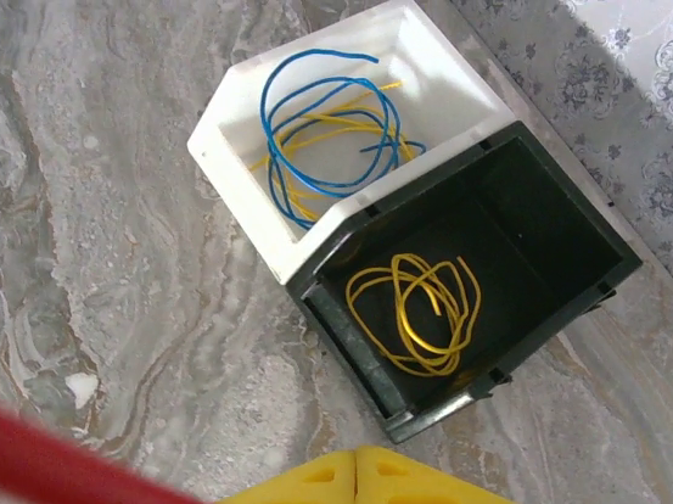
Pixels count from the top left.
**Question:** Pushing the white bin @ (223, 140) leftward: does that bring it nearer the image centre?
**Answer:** no

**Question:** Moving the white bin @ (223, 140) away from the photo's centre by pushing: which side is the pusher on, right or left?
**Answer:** right

